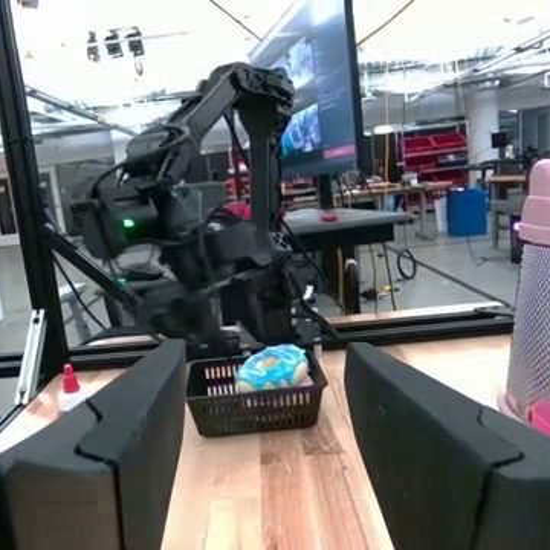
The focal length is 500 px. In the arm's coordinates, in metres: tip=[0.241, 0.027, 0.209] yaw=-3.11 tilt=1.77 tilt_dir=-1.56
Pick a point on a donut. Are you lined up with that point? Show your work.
Donut: at (275, 367)
Where the gripper would land if lowered straight down: below the picture
Offset right in the picture ~ 0.034 m
Offset up in the picture ~ 0.417 m
Picture right, in the arm's axes = (cos(yaw), sin(yaw)) = (cos(-3.11), sin(-3.11)) = (-1.000, -0.032)
Picture up, in the arm's axes = (-sin(yaw), cos(yaw)) = (0.032, -1.000)
Move = offset right * picture right + offset up * picture up = 0.034 * (-1.000, -0.032) + 0.417 * (0.032, -1.000) = (-0.021, -0.418) m
New position = tip + move = (0.241, 0.027) + (-0.021, -0.418) = (0.220, -0.391) m
Length of the move = sqrt((-0.021)**2 + (-0.418)**2) = 0.419 m
Lined up (within 0.02 m)? 0.419 >= 0.02, so no
